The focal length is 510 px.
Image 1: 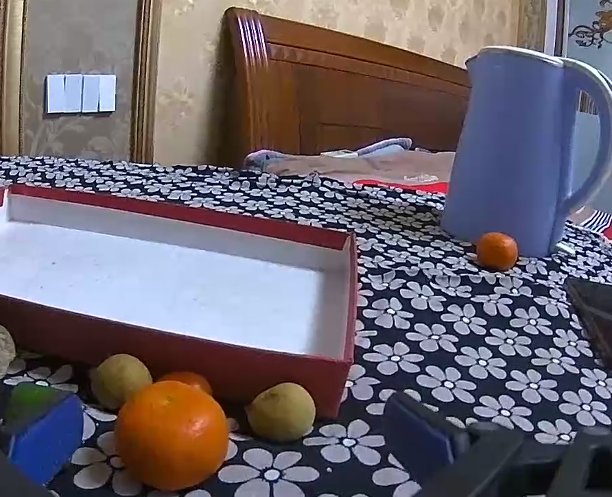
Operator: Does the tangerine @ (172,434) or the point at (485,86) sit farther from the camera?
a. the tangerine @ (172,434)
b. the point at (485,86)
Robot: b
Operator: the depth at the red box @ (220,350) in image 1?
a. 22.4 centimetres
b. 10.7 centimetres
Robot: a
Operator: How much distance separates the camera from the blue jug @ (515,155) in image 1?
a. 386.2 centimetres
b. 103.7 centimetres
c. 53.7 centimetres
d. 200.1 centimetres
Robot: c
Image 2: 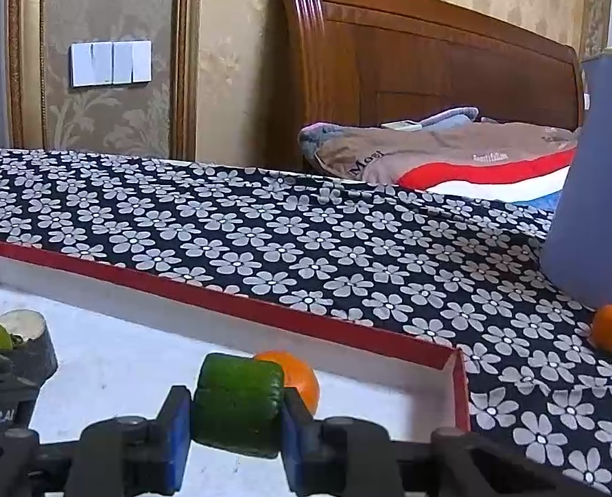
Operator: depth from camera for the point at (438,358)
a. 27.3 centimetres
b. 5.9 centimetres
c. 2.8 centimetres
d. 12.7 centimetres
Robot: a
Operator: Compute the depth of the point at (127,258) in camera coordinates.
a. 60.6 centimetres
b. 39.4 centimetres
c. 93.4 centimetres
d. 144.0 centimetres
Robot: b
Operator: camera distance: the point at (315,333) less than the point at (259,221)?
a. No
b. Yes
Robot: b
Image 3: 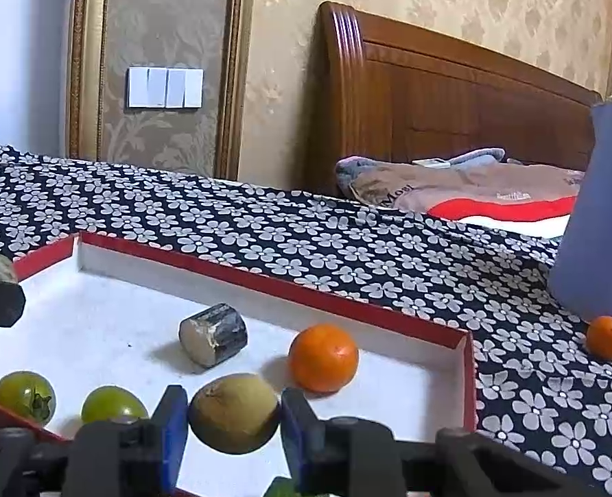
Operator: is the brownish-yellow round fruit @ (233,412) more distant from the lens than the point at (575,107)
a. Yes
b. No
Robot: b
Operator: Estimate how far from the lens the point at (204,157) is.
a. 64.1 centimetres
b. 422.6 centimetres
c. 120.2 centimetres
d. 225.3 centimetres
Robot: c
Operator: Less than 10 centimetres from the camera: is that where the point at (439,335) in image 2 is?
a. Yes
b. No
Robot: b
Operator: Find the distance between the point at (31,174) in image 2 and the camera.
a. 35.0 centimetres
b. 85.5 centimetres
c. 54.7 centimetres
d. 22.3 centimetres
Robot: c
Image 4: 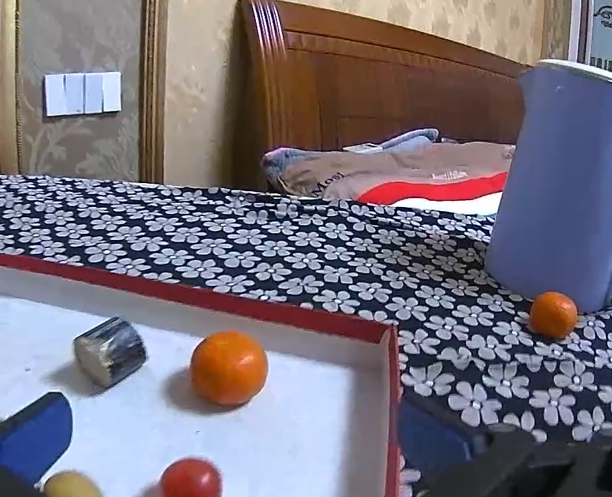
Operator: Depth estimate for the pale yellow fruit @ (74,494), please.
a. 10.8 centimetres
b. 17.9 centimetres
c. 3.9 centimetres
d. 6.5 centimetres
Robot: b
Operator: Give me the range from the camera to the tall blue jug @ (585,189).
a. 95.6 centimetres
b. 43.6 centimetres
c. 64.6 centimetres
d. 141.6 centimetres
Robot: b
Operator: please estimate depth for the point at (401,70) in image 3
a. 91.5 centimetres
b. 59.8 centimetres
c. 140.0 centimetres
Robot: c
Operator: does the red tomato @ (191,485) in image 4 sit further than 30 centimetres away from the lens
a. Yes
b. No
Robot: b
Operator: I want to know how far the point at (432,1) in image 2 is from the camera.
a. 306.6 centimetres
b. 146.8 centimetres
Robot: b
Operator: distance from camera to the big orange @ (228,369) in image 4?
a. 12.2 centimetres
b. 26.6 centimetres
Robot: b
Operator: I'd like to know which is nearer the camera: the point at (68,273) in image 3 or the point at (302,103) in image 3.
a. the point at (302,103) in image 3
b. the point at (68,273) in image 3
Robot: b
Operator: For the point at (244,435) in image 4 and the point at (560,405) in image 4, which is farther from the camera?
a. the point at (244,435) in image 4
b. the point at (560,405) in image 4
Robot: b
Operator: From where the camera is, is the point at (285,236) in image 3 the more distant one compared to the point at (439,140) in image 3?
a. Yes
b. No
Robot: b
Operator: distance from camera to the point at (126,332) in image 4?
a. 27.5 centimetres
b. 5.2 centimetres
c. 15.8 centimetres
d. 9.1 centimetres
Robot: a
